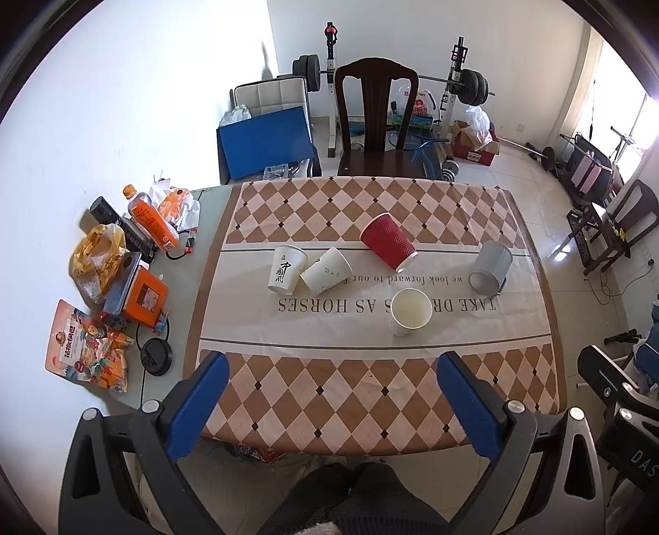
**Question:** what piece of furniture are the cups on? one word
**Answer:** table

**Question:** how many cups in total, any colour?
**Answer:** five cups

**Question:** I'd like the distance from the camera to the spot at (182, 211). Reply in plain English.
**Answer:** Close to 68.2 centimetres.

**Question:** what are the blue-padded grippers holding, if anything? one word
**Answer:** nothing

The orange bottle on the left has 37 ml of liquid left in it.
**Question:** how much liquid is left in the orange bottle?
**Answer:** 37 ml

